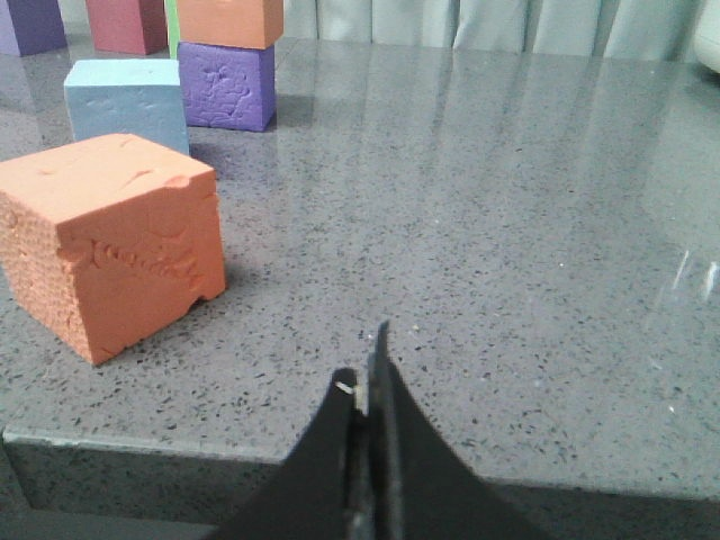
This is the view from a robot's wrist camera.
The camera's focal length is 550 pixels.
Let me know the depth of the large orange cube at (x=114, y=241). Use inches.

7.5 inches

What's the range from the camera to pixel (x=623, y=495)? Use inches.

6.8 inches

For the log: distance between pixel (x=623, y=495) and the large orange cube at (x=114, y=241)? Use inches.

7.3 inches

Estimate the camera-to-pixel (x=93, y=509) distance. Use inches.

7.4 inches

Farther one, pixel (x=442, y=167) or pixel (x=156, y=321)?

Pixel (x=442, y=167)

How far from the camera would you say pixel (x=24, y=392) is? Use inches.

7.6 inches

